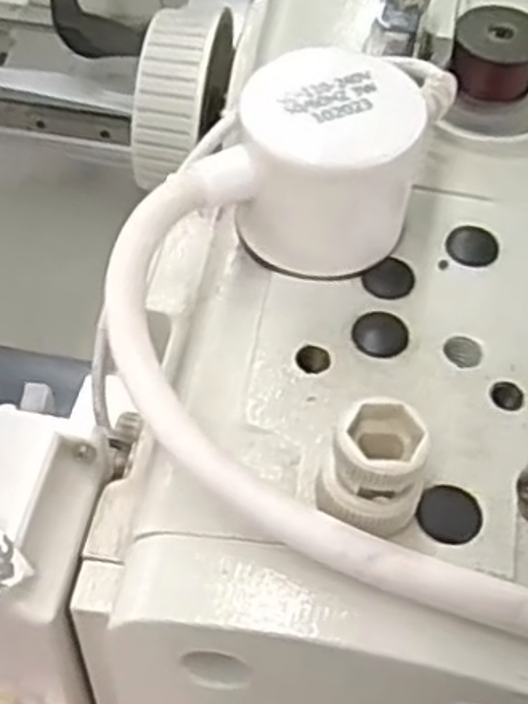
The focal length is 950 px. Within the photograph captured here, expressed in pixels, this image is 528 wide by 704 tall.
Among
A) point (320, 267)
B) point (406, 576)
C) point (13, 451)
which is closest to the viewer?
point (406, 576)

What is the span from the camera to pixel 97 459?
208mm

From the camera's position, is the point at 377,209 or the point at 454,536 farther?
the point at 377,209

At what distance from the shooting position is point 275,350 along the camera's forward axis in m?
0.208

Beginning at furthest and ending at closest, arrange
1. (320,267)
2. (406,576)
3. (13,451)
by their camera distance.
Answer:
1. (320,267)
2. (13,451)
3. (406,576)

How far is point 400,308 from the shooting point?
21.6 centimetres

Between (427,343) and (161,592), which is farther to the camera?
(427,343)

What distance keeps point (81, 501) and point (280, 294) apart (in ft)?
0.211

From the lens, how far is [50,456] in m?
0.201

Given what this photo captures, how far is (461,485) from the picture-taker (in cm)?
18.8

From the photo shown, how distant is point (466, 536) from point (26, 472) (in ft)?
0.298

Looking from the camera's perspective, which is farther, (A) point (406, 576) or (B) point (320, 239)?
(B) point (320, 239)

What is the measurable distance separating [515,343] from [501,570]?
0.056 m

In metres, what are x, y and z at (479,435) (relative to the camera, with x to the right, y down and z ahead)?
(0.044, 0.017, 0.195)

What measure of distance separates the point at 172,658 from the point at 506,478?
7.5cm

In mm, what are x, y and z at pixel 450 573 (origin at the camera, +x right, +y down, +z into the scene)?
(33, 39, 166)

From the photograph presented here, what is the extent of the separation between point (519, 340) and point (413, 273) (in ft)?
0.093

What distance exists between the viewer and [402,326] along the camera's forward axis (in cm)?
21.2

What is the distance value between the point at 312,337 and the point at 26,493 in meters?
0.070

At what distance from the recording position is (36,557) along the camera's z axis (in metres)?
0.190

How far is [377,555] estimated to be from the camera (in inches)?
6.55

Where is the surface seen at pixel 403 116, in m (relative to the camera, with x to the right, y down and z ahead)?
(0.029, -0.048, 0.205)

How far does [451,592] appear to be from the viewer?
0.545 feet
